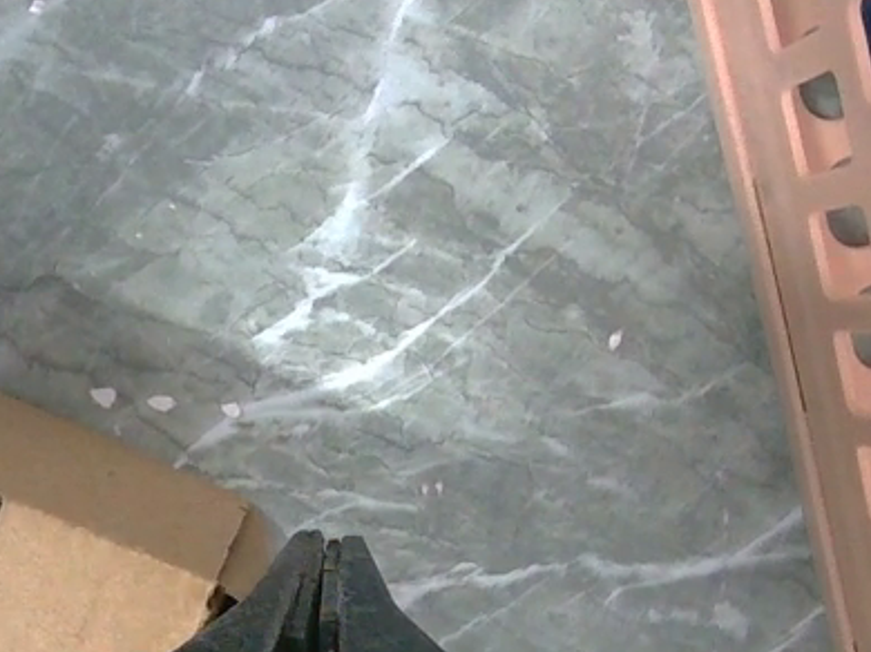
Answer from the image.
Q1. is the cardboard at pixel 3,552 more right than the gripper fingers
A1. nope

